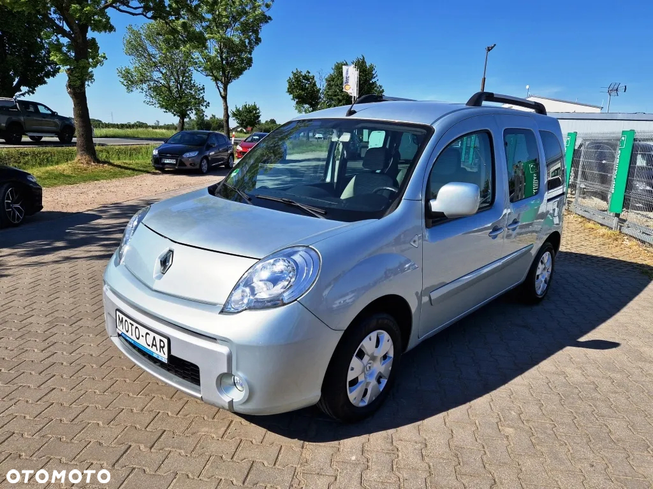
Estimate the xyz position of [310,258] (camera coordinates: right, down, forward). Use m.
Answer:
(-0.08, 0.07, 2.51)

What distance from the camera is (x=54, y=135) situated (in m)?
24.8

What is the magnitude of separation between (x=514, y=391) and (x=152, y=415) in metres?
2.44

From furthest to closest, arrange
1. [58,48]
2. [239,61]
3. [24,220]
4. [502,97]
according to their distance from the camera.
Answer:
[239,61] > [58,48] > [24,220] > [502,97]

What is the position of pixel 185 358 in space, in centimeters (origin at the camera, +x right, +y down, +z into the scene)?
(-72, 58, 251)

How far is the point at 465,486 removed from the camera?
250 cm

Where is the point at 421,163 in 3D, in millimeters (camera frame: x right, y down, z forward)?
(621, -529, 3213)

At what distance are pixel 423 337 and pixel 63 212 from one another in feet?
27.5

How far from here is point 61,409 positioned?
2.99m

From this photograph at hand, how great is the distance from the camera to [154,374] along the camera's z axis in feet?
8.94

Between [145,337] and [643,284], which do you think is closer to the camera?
[145,337]

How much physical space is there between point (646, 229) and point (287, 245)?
8225 mm

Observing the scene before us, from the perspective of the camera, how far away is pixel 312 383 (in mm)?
2547

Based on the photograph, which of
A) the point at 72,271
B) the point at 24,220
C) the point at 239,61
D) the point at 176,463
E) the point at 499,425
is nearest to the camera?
the point at 176,463

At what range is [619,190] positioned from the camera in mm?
9289

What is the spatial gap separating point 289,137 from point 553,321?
10.3 feet

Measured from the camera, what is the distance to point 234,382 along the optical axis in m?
2.46

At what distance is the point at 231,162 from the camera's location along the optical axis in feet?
69.2

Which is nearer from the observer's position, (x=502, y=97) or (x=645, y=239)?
(x=502, y=97)

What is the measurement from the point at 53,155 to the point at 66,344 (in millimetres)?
15278

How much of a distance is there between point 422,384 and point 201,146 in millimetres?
16416

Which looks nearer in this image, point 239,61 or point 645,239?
point 645,239

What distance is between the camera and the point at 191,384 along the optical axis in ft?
8.39
